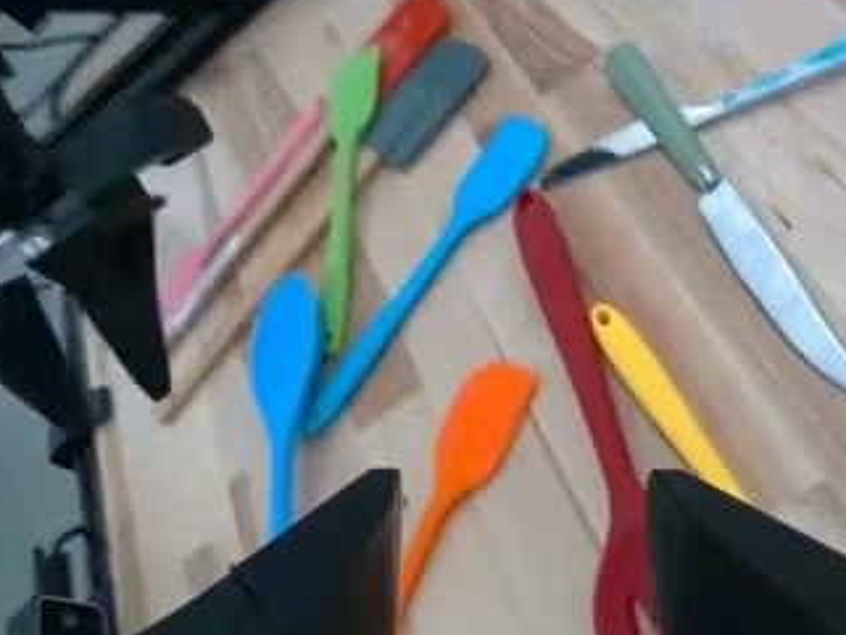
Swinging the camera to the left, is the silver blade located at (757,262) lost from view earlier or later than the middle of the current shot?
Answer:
earlier
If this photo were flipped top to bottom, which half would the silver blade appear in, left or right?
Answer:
right
